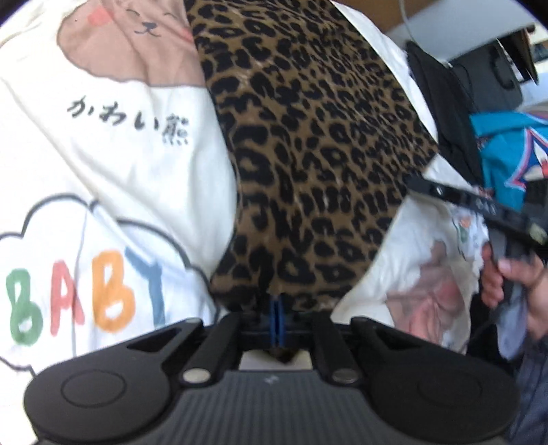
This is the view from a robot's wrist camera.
**Hey, which is nearer the camera, the cream blanket @ (x=113, y=161) or the leopard-print garment @ (x=308, y=144)?**
cream blanket

**Give the 3D distance separating the cream blanket @ (x=113, y=161) and the leopard-print garment @ (x=308, y=144). Answer in millimeters. Digits only.**
150

**Find the depth of pixel (x=435, y=316). Answer in millimeters. Digits only.**
275

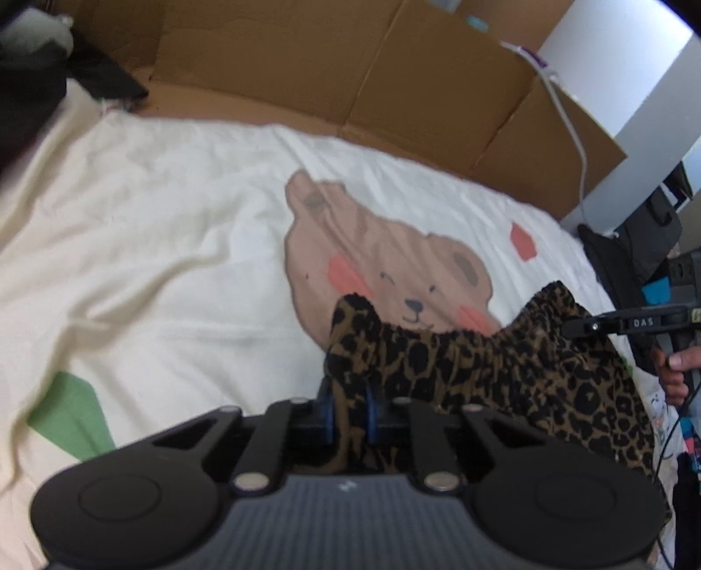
**Hey, which is nearer the camera, pixel (x=458, y=41) or the cream bedsheet @ (x=153, y=219)?**
cream bedsheet @ (x=153, y=219)

**Give the 3D distance separating the cream bedsheet @ (x=153, y=219) and the bear @ (x=386, y=262). Answer in millimeters. Digits only.**
166

**Find the depth of the bear @ (x=386, y=262). Answer in millimeters. Digits only.**
237

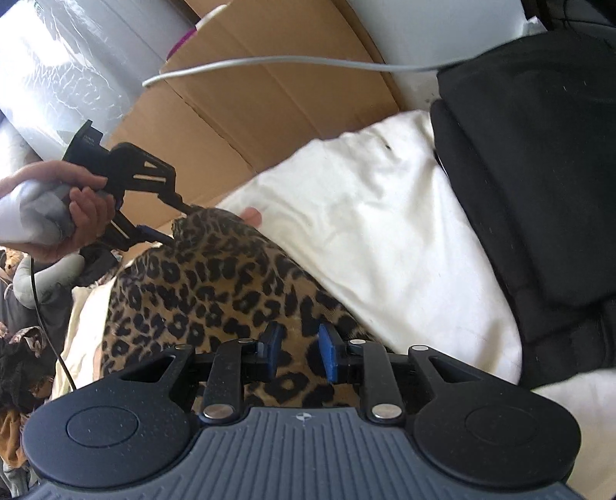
**Hey, which is nearer the camera, the leopard-print garment @ (x=216, y=292) or the white sheet @ (x=385, y=239)?**
white sheet

**Give the 3D distance separating the folded black garment @ (x=539, y=173) and the white sheet @ (x=385, y=239). Answer in millimeters. Digits only.**
110

**Find the depth of the folded black garment @ (x=539, y=173). Answer in millimeters. Digits only.**
107

